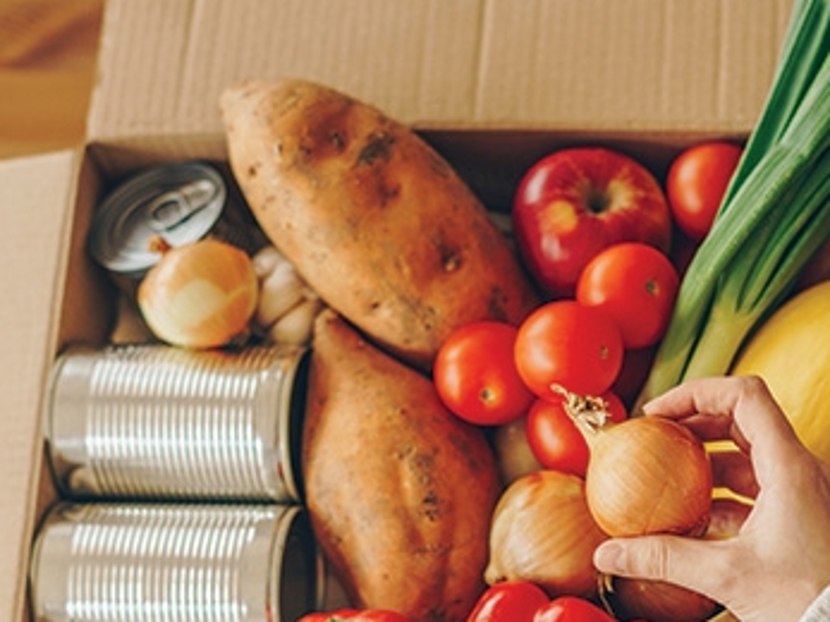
The distance from the camera to the sweet potato located at 395,486 is 29.4 inches.
Along the camera's viewing axis, pixel 163,424 is 29.4 inches out.
The depth of the tin can located at 171,582 is 28.7 inches.
Pixel 163,424 lies at a distance from the sweet potato located at 395,486 of about 4.1 inches.
The distance between the camera and pixel 92,288 comes out to 31.2 inches.
The distance between the camera and pixel 204,376 comes out to 29.4 inches.
